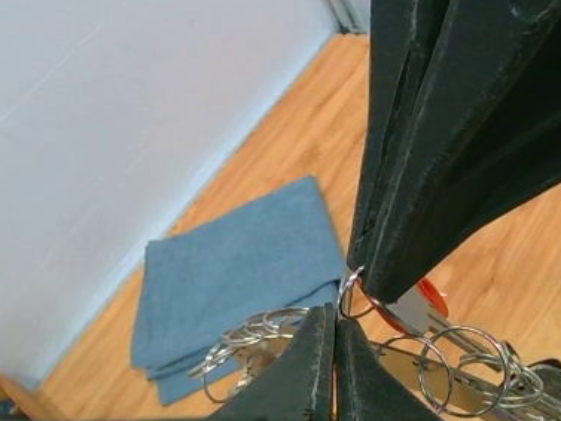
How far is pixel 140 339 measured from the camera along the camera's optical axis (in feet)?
2.123

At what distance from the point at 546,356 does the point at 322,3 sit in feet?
2.302

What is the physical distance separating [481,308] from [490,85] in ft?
1.445

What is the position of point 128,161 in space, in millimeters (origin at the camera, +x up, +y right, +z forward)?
(62, -196, 788)

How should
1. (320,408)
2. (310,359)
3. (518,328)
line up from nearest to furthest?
(320,408) → (310,359) → (518,328)

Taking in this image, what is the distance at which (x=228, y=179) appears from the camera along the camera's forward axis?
82.5 cm

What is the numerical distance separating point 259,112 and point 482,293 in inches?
19.84

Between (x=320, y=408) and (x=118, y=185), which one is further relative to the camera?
(x=118, y=185)

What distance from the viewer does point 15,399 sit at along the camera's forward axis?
2.157 ft

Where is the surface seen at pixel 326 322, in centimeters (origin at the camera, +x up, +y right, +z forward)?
(-2.6, 1.1, 13.1)

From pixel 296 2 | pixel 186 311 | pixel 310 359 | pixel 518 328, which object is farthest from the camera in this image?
pixel 296 2

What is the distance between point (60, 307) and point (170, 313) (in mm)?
185

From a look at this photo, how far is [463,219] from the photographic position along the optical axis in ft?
0.420

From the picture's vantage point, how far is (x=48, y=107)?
2.336 ft

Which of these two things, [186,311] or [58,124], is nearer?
[186,311]

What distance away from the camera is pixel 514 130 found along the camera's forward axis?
0.363 ft

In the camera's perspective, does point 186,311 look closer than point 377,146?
No

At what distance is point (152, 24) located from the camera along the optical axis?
2.550ft

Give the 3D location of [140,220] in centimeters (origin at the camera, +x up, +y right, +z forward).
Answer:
(-1.6, -18.8, 81.3)

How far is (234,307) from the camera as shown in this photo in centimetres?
62.4

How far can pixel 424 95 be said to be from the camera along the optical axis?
0.333 feet

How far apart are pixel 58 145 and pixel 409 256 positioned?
67.5 cm

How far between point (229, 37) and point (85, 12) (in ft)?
0.681
